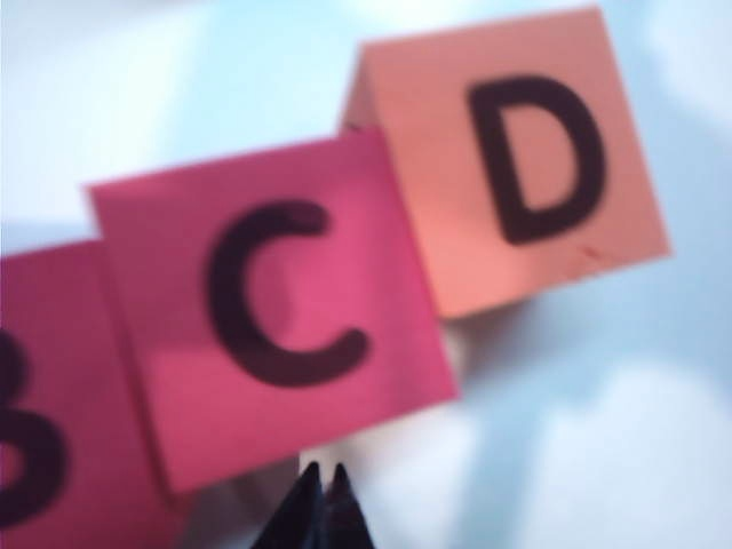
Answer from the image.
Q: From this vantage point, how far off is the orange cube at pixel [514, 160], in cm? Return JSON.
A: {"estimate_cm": 9.8}
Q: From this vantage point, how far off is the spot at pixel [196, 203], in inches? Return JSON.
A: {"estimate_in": 3.4}
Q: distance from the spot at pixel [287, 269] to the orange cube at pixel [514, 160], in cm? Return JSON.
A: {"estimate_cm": 4.7}
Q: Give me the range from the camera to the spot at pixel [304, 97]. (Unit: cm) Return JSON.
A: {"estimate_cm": 14.2}
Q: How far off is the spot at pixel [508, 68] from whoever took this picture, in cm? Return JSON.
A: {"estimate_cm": 9.9}
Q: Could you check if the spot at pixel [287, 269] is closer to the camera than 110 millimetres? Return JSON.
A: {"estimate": true}
